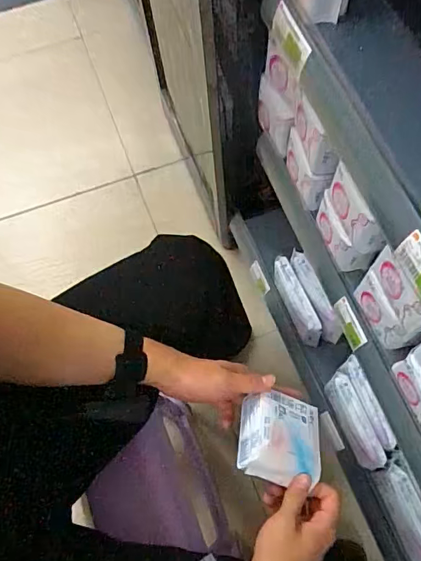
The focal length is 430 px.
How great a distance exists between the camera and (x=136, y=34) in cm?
140.7

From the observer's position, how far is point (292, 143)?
0.698 m

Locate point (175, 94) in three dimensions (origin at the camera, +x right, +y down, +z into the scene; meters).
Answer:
(-0.086, -0.480, 1.263)

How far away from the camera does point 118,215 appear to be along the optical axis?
1.262 meters

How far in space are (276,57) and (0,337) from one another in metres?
0.534

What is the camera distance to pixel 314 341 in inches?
33.26

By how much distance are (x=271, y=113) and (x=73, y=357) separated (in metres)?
0.522

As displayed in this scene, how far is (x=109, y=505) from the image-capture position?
1.742 feet

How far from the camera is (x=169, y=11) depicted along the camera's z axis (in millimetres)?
1130

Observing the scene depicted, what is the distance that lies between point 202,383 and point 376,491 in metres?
0.485

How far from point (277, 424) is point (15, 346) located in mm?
283

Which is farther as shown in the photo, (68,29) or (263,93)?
(68,29)

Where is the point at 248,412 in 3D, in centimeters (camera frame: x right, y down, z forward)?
(4.5, 15.6, 47.4)

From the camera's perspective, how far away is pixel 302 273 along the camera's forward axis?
0.867m

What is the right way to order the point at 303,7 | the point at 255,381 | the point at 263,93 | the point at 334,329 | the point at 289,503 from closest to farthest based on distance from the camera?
the point at 289,503
the point at 255,381
the point at 303,7
the point at 263,93
the point at 334,329

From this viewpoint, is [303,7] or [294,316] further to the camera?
[294,316]

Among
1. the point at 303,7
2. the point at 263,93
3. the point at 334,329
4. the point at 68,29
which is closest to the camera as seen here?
the point at 303,7

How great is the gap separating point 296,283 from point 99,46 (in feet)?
3.512

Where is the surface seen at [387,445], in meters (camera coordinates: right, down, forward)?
(0.312, 0.295, 0.701)

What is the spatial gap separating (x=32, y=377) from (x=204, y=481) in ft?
1.805

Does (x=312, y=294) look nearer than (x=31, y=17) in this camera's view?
Yes

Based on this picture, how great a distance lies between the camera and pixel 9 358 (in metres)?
0.436

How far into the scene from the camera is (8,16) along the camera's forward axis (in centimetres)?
156.7
